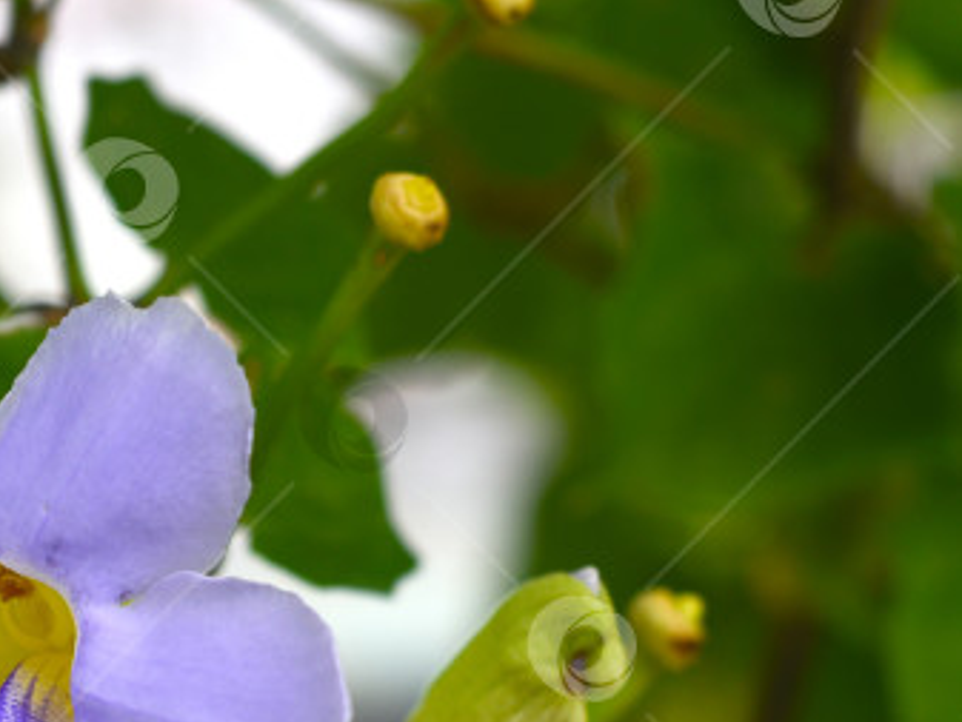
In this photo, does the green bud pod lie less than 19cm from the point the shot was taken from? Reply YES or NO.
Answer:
NO
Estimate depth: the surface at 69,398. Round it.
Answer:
around 31cm
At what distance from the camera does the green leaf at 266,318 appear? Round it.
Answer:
around 37cm
